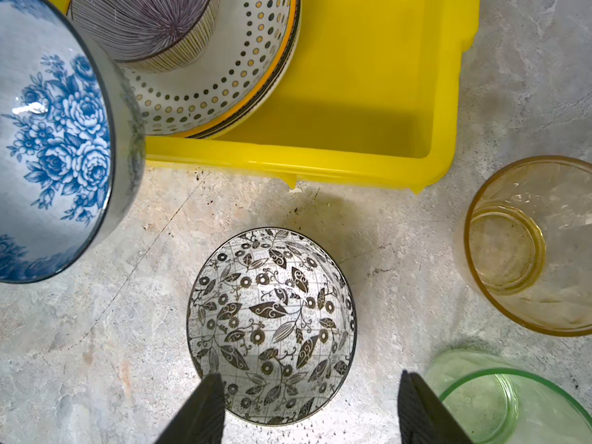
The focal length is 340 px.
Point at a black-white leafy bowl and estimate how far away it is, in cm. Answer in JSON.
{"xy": [270, 320], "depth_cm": 26.9}
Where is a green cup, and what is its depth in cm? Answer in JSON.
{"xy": [526, 427], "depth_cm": 23.0}
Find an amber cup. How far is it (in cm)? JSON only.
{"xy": [557, 245], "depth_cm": 24.3}
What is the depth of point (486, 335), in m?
0.246
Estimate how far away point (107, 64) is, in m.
0.135
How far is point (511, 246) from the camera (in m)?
0.250
